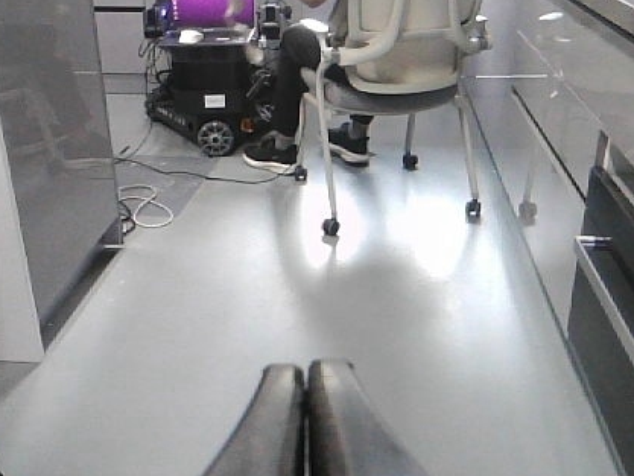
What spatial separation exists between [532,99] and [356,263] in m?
0.67

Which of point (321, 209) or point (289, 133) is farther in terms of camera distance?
point (289, 133)

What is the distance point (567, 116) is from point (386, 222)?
2.918ft

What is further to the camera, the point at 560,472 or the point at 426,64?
the point at 426,64

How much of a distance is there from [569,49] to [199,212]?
1358 millimetres

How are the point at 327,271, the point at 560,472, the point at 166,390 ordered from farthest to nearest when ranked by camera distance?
the point at 327,271
the point at 166,390
the point at 560,472

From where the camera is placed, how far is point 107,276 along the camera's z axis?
2.14 metres

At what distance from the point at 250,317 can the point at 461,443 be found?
66.2 centimetres

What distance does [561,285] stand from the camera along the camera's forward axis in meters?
1.79

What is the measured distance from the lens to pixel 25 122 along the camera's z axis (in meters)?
1.65

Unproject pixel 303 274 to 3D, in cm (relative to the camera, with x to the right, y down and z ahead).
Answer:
(-4.0, 10.4, 214.0)

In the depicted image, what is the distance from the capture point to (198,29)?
307.2 centimetres

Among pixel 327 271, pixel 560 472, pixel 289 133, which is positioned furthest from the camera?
pixel 289 133

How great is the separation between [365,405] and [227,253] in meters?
2.19

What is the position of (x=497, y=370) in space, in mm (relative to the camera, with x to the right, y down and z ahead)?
(407, 298, 1715)

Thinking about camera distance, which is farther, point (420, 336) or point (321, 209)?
point (321, 209)

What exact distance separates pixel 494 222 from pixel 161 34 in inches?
64.17

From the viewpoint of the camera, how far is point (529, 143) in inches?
83.28

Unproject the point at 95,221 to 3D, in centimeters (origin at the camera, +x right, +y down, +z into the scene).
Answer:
(-62.3, -4.7, 210.1)

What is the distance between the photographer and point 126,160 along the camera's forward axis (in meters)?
3.05

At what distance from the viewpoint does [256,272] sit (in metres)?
2.15

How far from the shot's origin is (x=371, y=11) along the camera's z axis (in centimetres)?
212.8

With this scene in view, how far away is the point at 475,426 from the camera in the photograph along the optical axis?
1535mm
